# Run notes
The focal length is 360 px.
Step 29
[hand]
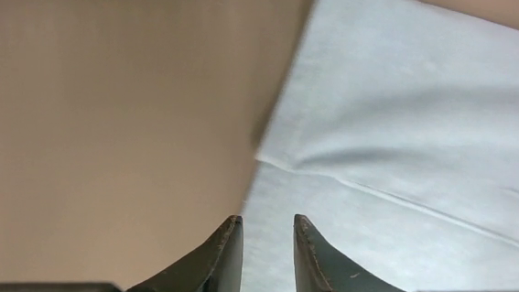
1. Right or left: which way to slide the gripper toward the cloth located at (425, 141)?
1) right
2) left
1
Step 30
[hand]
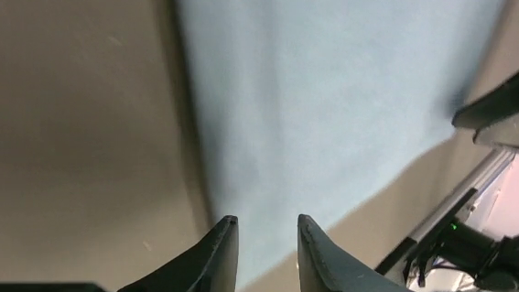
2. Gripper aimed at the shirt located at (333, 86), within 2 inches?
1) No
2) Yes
2
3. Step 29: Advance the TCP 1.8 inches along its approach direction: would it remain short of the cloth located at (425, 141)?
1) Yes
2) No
1
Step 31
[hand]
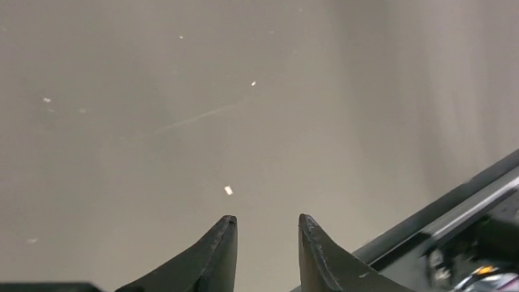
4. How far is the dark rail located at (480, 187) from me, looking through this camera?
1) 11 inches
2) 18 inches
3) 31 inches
2
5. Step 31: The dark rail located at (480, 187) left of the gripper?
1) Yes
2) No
2
